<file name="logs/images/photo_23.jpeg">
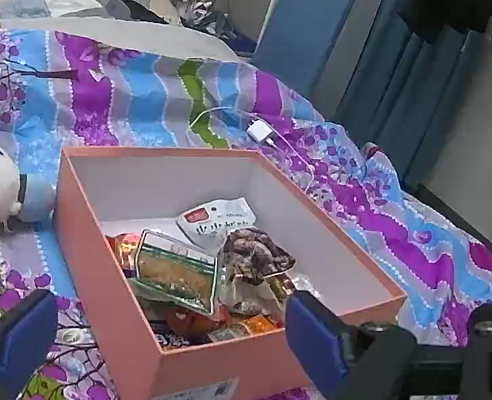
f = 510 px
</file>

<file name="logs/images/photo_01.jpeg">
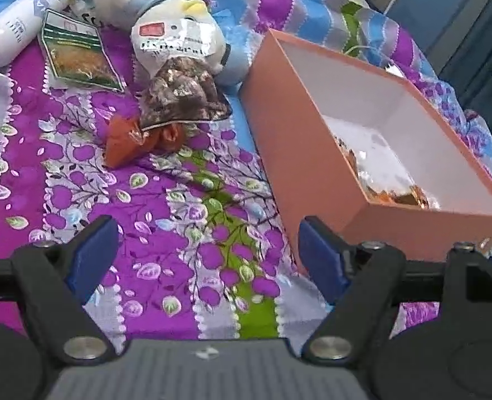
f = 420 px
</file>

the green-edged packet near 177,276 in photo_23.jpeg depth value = 546 mm
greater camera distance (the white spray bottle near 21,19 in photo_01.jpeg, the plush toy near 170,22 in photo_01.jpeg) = The plush toy
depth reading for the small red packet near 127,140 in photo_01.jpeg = 411 mm
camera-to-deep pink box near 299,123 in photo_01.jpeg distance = 465 mm
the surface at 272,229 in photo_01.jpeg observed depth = 450 mm
